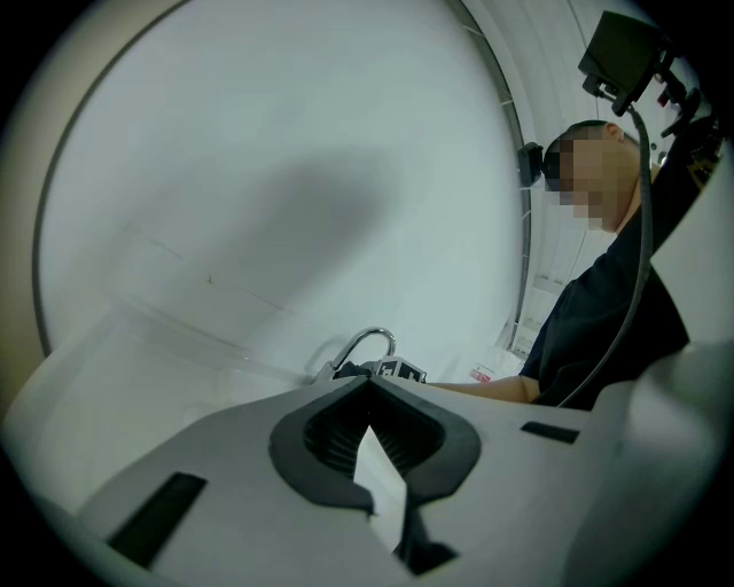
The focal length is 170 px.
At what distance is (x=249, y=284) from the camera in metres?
0.307

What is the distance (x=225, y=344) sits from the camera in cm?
30.3

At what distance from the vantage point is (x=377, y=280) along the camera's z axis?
0.490m

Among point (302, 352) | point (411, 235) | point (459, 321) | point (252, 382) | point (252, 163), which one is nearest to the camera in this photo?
point (252, 163)

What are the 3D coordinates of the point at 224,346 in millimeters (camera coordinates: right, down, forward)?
(-308, 118, 303)

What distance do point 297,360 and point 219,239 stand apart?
0.337 metres

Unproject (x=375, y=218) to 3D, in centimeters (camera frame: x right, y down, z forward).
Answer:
(2.2, -19.0, 42.2)

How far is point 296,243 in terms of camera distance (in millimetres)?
336

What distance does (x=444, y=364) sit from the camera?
99.1 centimetres

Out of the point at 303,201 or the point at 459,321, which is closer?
the point at 303,201

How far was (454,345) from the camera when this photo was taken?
0.986m

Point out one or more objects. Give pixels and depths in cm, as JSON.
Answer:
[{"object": "faucet", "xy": [392, 343], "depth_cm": 47.4}]

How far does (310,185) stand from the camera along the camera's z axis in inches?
12.18

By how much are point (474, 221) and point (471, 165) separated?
254 millimetres

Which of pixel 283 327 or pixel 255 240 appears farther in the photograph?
pixel 283 327

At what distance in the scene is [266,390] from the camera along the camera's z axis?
340 millimetres

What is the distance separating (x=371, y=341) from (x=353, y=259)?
0.279m

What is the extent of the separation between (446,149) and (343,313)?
2.174 ft
